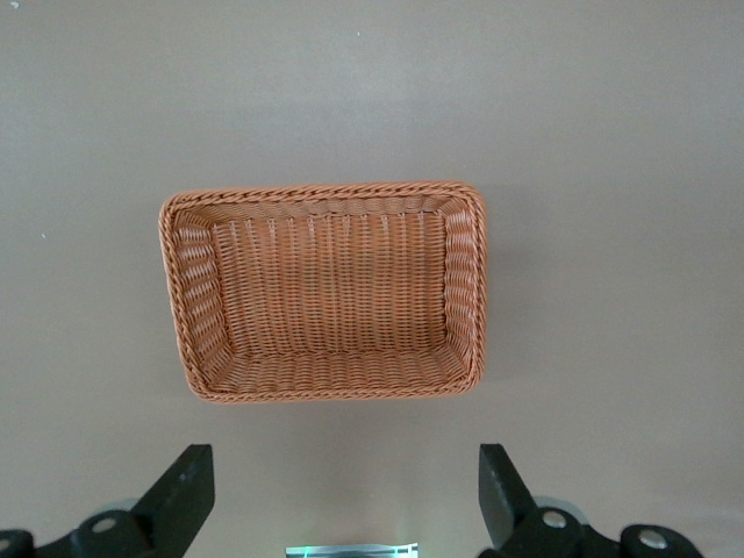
The gripper should point straight at the yellow basket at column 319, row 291. How far must it move in each in-plane direction? [mm] Use signs: + is left and up.
Answer: [+59, +20]
From the tips of the fingers, how far forward along the approach axis is the yellow basket? [mm]
Answer: 387
